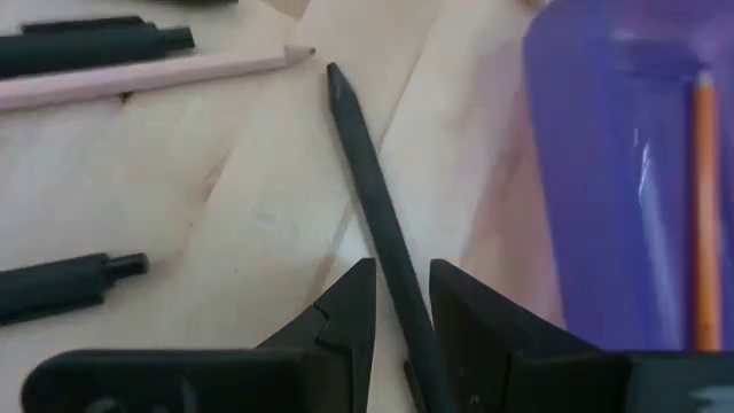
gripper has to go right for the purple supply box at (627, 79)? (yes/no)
yes

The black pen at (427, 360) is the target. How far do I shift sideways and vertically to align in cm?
1.0 to the right, 3.7 down

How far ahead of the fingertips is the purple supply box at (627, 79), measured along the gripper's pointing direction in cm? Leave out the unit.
8.5

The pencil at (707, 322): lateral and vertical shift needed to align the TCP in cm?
14.1 to the right, 5.0 down

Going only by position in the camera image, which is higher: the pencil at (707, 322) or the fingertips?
the fingertips

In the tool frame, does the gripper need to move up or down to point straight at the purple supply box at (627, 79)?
up

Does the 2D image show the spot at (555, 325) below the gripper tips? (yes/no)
yes

